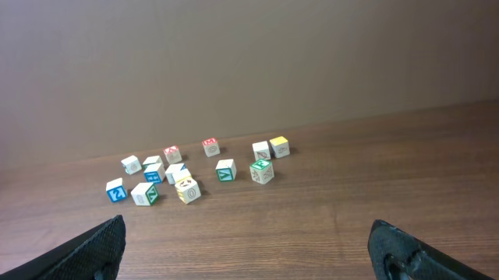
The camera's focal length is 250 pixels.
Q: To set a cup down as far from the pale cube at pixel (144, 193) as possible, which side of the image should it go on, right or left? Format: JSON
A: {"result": "right"}
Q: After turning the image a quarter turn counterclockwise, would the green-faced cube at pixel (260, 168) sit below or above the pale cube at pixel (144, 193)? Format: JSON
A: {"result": "above"}
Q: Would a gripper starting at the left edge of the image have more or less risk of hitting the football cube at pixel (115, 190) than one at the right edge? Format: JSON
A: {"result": "more"}
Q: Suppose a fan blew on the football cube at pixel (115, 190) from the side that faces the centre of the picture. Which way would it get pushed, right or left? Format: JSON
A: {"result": "left"}
